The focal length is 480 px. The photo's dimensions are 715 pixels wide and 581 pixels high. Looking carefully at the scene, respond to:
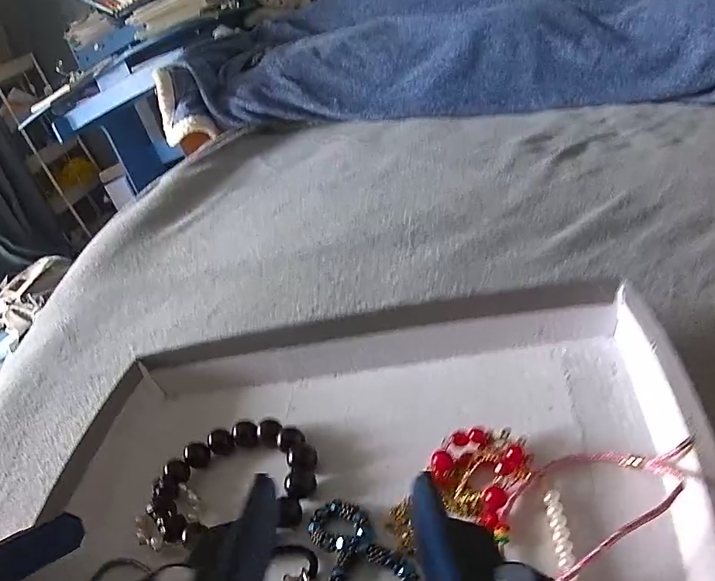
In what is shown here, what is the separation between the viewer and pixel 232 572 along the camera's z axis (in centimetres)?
7.2

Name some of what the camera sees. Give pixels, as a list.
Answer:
- blue bead bracelet (369, 578)

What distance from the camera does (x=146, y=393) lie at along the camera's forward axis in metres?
0.283

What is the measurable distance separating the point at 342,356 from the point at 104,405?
14.6 centimetres

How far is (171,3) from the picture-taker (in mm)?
1000

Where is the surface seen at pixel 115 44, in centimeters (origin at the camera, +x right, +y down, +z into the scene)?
(-86.6, -95.9, 144.5)

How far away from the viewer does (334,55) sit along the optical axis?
0.839 m

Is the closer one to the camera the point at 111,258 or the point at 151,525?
the point at 151,525

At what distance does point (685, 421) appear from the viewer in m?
0.143

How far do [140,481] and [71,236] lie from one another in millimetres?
2023

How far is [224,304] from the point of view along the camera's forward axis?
1.272 feet

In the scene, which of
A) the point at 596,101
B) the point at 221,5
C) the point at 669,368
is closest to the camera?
the point at 669,368

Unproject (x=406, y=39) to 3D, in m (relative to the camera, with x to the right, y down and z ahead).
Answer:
(0.092, -0.473, 0.800)

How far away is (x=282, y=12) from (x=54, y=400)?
56.78 inches

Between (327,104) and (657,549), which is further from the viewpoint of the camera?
(327,104)

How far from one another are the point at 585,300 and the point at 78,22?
1.975 meters

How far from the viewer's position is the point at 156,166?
1.834 m

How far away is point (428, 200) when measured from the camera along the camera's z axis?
440 mm
